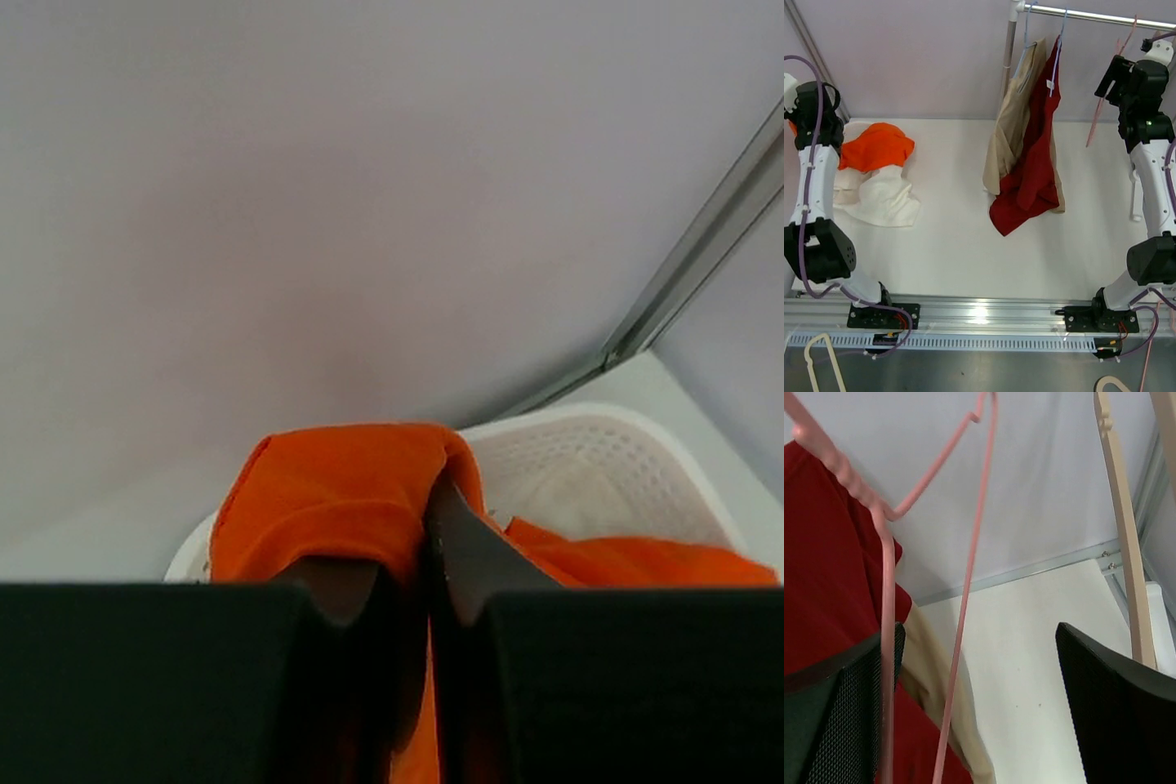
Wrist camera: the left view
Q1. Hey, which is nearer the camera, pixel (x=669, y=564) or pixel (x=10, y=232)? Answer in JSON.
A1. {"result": "pixel (x=10, y=232)"}

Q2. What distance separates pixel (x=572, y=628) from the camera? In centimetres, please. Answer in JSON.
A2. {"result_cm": 3.3}

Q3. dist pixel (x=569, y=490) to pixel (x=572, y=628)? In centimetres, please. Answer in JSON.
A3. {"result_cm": 46.0}

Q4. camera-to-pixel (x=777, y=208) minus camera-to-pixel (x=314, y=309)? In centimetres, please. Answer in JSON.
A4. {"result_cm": 14.5}

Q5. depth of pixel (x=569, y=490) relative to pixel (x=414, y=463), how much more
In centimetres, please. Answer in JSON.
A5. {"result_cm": 35.0}

